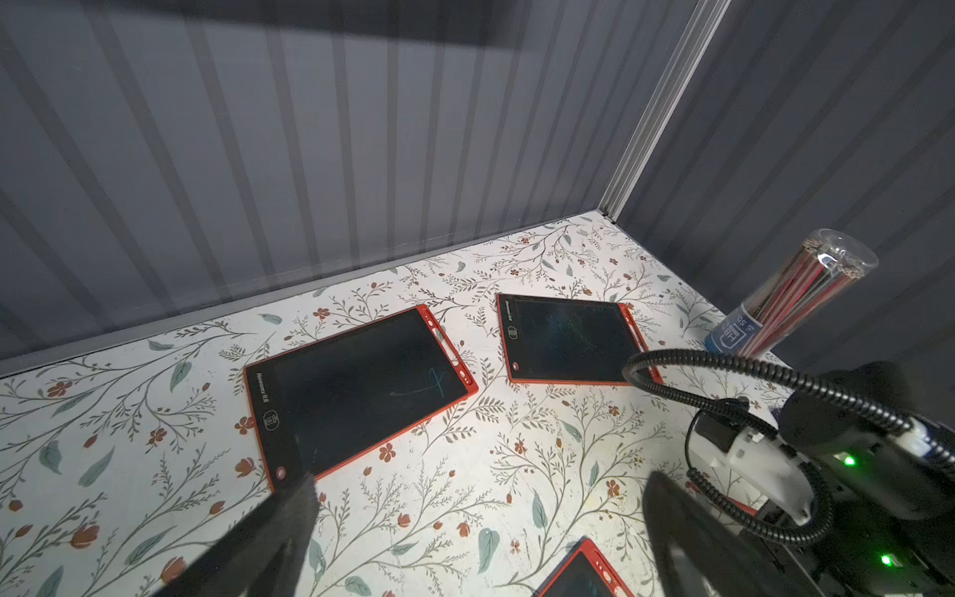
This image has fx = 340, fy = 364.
### Looking at the image, is the tablet at x=353, y=388 situated on the gripper's left or right? Answer in a sentence.
To grasp the tablet at x=353, y=388, the jaws have to slide left.

### Ignoring left-right and up-down, how far ahead of the fingers along the tool axis is the tablet at x=353, y=388? Answer in a sentence.
The approach-axis offset between the TCP and the tablet at x=353, y=388 is 22.8 centimetres.

